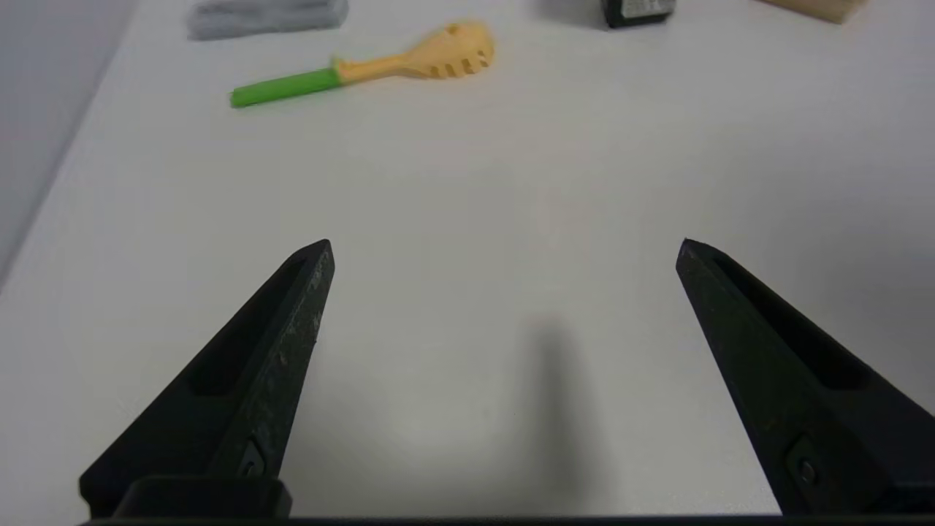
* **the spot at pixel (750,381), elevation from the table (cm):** 8
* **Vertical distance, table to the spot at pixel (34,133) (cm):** 2
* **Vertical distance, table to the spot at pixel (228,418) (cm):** 11
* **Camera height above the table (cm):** 18
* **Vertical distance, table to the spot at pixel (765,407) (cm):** 8
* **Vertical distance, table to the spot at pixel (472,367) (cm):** 0
